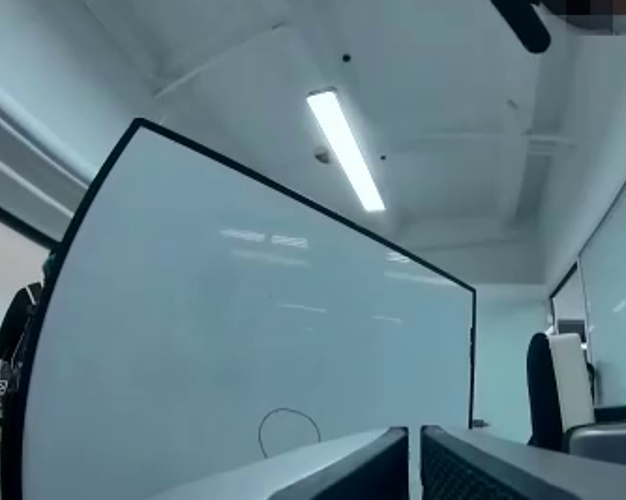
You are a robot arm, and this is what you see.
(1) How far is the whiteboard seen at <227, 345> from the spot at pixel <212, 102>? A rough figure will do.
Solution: 2.4 m
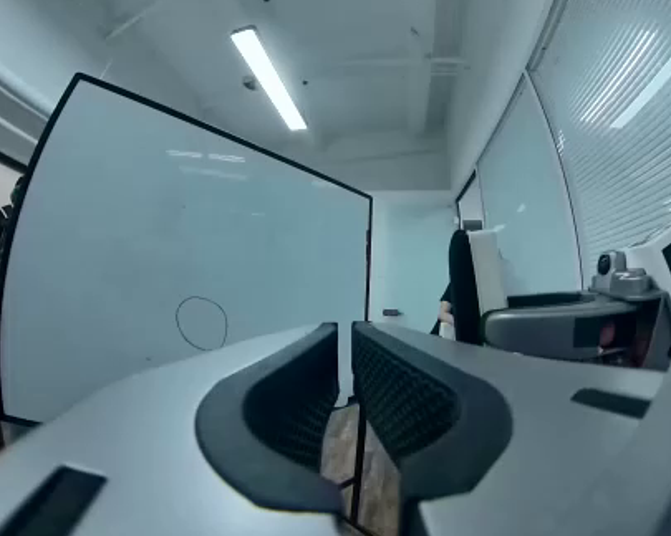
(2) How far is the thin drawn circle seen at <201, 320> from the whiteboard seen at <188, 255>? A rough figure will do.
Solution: 0.2 m
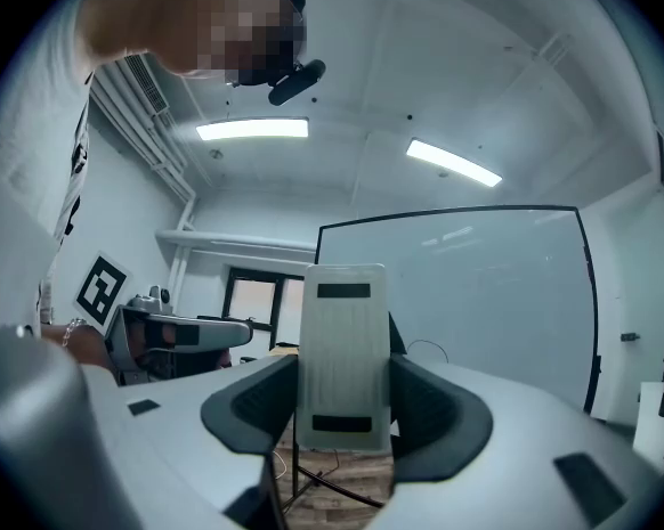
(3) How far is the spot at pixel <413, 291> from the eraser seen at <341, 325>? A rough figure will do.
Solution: 0.6 m
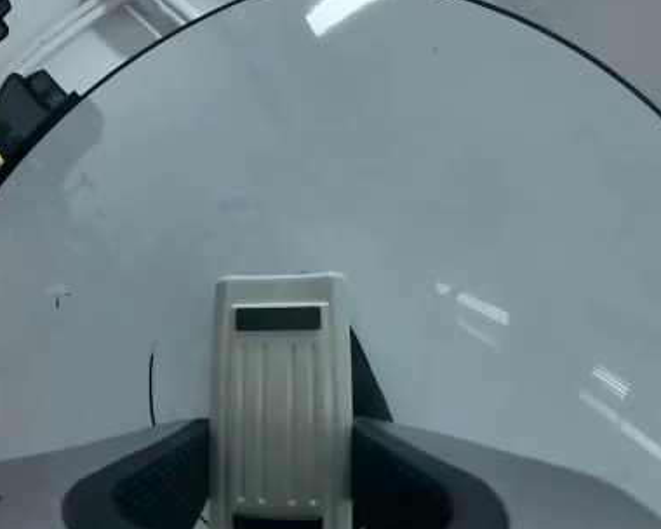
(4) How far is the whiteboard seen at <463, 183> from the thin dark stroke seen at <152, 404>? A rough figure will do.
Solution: 0.2 m
